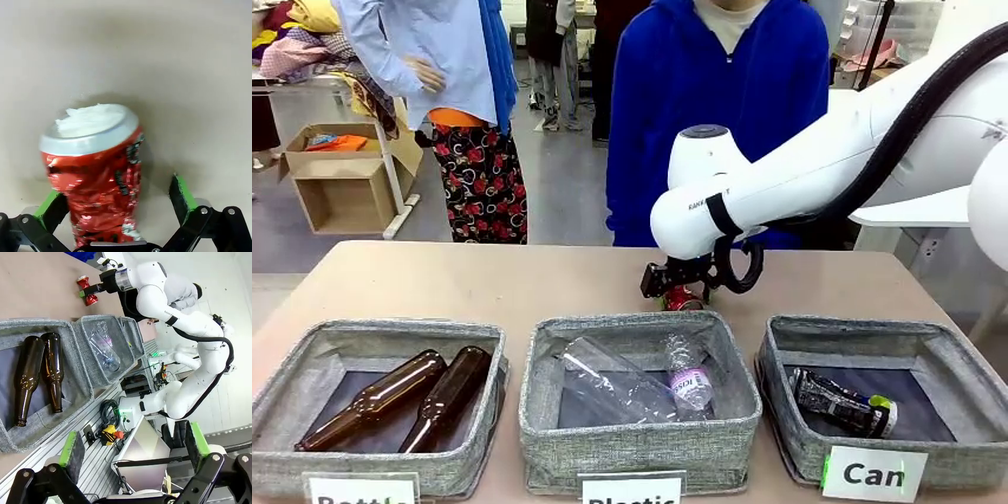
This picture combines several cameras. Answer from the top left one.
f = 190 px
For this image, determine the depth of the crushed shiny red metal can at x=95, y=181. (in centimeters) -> 9.3 cm.
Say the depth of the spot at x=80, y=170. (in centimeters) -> 9.2 cm.
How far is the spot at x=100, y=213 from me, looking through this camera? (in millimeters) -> 96 mm.
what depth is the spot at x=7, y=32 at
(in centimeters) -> 9.7 cm.
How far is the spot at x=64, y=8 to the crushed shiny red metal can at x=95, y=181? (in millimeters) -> 103 mm.
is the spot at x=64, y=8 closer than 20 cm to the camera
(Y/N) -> Y.
